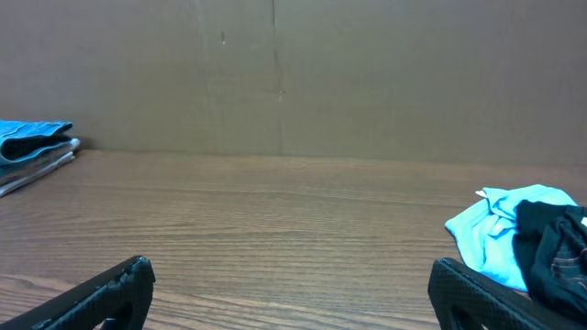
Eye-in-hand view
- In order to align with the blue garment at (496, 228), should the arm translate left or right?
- right
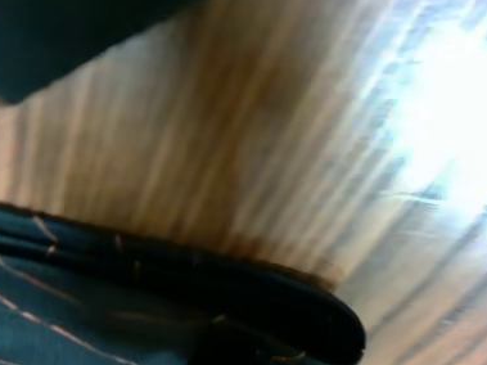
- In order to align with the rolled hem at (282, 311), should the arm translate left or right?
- right
